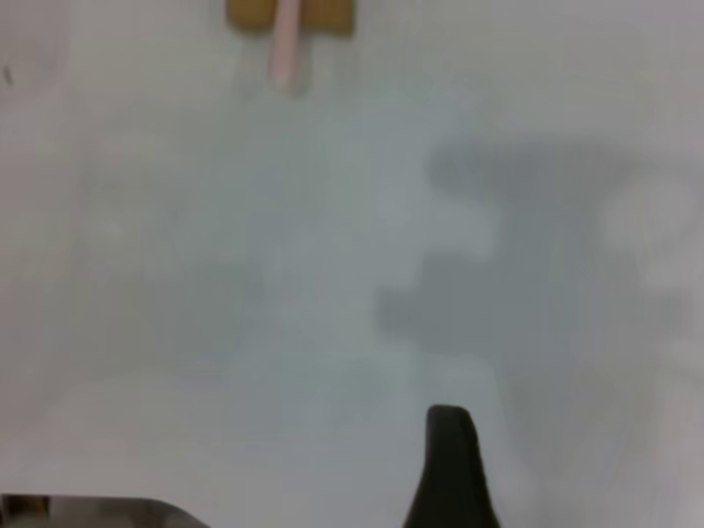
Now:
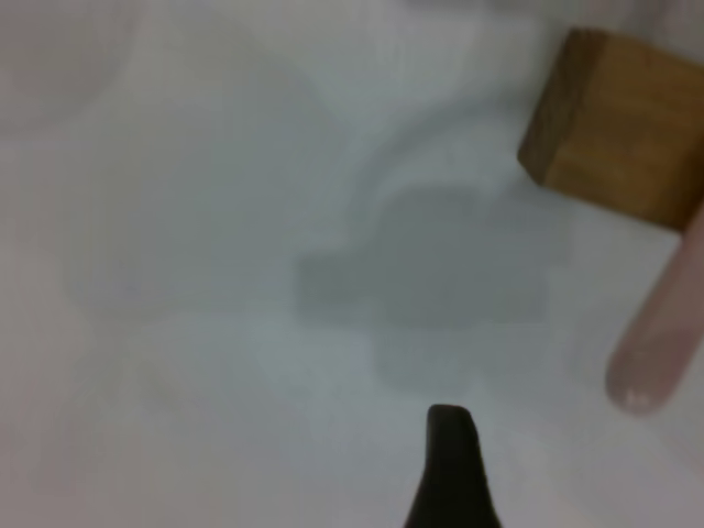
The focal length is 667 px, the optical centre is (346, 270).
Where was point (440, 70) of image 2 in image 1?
out of view
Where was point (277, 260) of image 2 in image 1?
[163, 105]
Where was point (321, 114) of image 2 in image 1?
[165, 26]
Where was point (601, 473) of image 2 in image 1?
[361, 179]
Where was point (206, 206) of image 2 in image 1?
[123, 87]
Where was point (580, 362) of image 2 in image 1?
[326, 117]
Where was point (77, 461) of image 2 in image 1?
[86, 256]
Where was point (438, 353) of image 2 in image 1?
[256, 134]
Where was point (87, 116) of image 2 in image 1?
[61, 58]
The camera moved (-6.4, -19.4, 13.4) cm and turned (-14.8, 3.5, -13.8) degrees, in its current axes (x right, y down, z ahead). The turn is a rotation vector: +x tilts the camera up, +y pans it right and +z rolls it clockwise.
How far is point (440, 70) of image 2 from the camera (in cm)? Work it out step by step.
Match in image 1: out of view, so can't triangulate
Depth ≈ 15.9 cm
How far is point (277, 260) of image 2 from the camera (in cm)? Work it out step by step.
Match in image 1: (163, 105)
Lens distortion: small
Without the rotation = (163, 105) rotated by (14.8, -3.5, 13.8) degrees = (168, -151)
Parallax in y = -151 - 260 = -411 px
Pixels from centre = -151 - 270 = -421 px
Depth = (focal length × move down - pixels from centre × move ahead) / parallax = (667 × (-19.4) - (-421) × 13.4) / (-411) = (-12939.8 - (-5641.4)) / (-411) = -7298.4 / (-411) = 17.8 cm
